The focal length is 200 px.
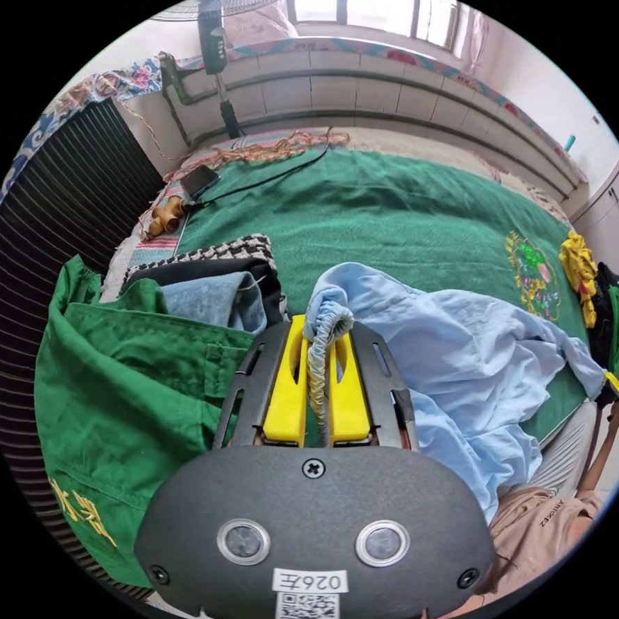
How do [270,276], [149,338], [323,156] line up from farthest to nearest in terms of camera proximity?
[323,156], [270,276], [149,338]

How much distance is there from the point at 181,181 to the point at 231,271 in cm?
69.0

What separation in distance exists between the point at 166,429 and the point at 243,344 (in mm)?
106

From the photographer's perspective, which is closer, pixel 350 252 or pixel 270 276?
pixel 270 276

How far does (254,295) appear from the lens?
0.765ft

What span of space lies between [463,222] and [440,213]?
88 mm

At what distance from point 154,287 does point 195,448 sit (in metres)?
0.160

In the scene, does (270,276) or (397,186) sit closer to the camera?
(270,276)

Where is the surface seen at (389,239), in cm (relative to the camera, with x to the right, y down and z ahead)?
(20.2, -18.1, 45.9)

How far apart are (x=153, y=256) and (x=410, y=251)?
0.717m

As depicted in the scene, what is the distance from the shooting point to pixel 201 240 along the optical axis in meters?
0.478

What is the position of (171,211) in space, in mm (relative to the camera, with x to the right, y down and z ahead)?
(-430, -309, 480)

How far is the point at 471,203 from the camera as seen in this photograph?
1.620ft

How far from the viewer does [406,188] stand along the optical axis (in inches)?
19.93

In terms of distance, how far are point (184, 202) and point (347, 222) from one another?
1.657 feet

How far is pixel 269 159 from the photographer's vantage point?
541 mm

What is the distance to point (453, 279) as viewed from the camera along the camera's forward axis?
1.348 ft

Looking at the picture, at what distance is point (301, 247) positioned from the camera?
459 millimetres

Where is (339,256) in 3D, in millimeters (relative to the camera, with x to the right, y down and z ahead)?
(71, -125, 444)

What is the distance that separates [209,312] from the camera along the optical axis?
0.638 ft

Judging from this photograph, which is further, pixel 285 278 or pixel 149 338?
pixel 285 278

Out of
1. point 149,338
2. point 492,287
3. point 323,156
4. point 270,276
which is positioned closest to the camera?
point 149,338

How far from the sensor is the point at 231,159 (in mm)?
566
